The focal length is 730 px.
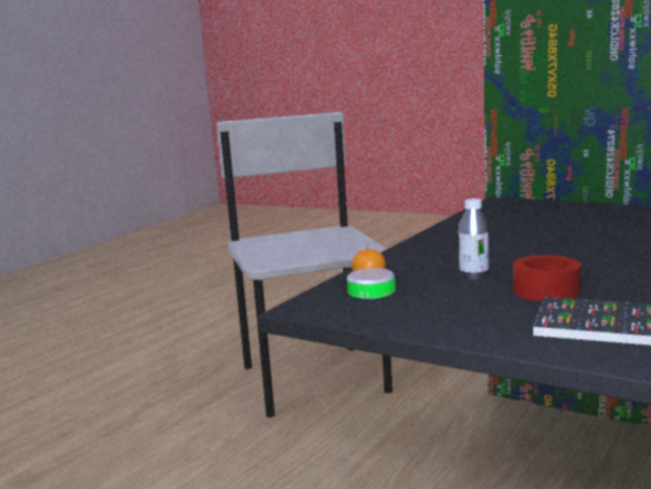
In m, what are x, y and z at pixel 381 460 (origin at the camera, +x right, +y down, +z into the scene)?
(0.147, 0.569, 1.924)

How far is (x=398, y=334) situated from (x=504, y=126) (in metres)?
1.075

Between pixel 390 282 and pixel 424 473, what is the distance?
0.780m

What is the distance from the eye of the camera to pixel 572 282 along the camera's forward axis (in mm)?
1205

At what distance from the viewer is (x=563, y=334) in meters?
1.048

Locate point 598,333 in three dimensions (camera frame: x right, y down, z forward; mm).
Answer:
(390, 126, 1027)

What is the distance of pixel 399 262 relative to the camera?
1486 mm

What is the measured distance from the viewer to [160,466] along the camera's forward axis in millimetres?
1980

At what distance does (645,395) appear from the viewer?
0.902 metres

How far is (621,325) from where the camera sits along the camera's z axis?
3.414 ft

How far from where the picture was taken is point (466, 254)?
133.6 cm

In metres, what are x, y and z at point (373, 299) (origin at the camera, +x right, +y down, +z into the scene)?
(0.084, 0.096, 1.273)

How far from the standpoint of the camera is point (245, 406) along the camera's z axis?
2.286 meters

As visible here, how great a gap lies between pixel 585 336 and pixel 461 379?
4.450ft

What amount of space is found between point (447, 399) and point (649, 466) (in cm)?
61.7

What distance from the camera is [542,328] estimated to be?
1.058 meters

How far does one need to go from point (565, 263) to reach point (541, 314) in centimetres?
19.1
